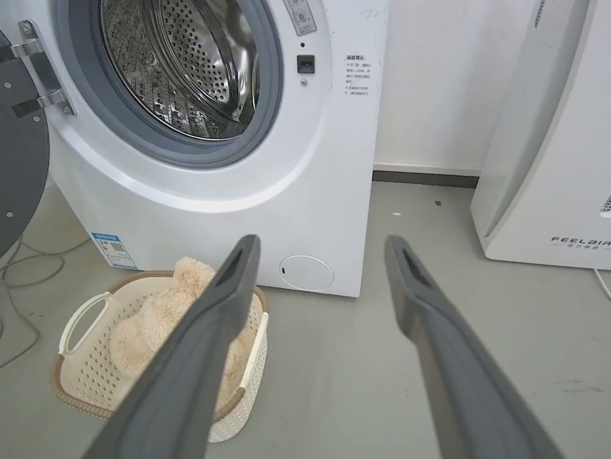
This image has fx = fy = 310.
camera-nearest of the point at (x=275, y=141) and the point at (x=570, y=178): point at (x=275, y=141)
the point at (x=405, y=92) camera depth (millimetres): 844
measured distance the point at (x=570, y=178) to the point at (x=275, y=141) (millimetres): 548
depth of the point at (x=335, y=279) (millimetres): 635
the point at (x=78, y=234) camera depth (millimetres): 931
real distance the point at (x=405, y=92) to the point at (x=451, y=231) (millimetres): 403
